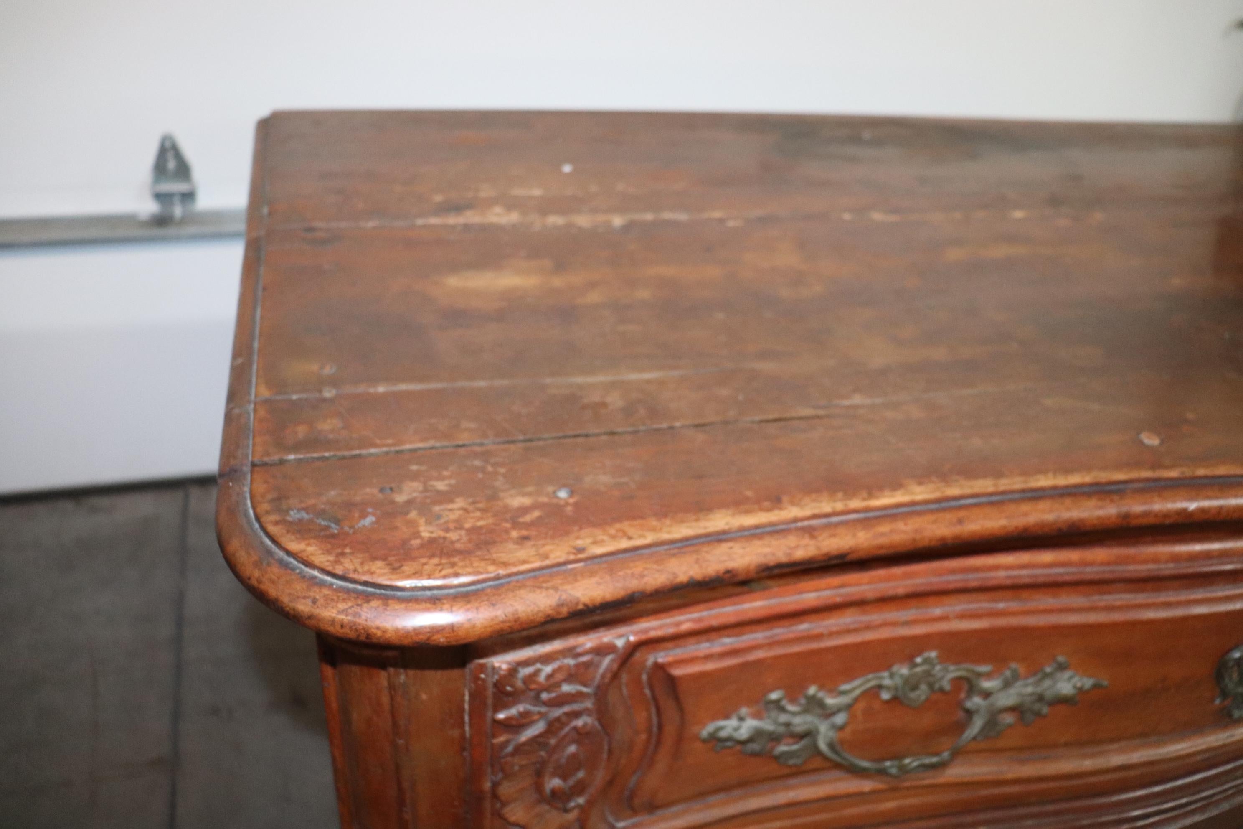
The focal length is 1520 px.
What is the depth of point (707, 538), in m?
0.756
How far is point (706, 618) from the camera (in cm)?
79.7
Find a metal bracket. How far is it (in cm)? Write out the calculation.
Position in the image: (172, 181)
Edges: (169, 133), (173, 221)
Size in the image = √((173 − 169)² + (221 − 133)²) = 88 px
Real size ≈ 7.5 cm
Distance from the camera = focal length × real size / size in the image = 1520 × 7.5 / 88 = 129.5 cm
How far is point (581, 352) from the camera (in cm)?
87.7
